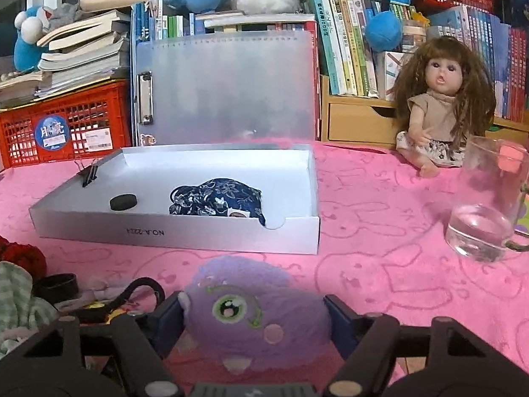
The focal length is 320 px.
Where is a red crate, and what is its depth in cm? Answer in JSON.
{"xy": [64, 131], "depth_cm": 55.9}
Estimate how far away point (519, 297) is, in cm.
18.6
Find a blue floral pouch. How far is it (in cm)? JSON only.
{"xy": [216, 203], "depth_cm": 28.3}
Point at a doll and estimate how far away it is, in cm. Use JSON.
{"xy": [440, 110], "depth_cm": 43.2}
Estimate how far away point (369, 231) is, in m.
0.290
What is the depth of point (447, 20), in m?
0.462
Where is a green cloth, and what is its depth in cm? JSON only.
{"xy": [4, 305], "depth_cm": 12.5}
